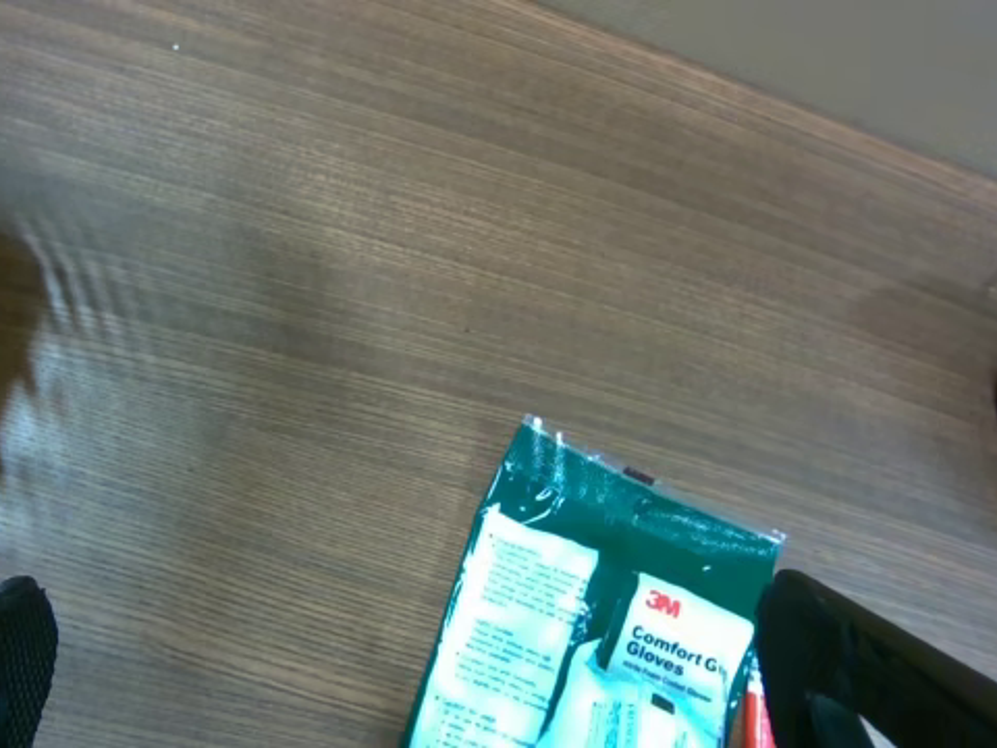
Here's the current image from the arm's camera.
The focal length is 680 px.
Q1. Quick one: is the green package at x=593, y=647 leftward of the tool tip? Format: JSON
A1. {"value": false}

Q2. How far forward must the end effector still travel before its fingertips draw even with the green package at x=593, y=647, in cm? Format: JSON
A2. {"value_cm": 13.2}

